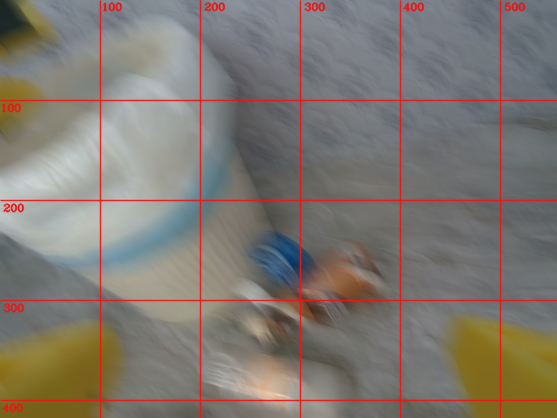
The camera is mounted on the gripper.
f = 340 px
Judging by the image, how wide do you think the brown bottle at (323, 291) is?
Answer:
About 2 inches.
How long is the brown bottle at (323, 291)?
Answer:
About 6 inches.
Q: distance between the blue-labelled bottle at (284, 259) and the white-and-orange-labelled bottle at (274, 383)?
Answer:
About 5 inches.
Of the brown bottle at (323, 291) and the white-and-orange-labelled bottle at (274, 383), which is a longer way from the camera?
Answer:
The brown bottle.
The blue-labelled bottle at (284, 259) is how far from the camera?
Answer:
About 16 inches.
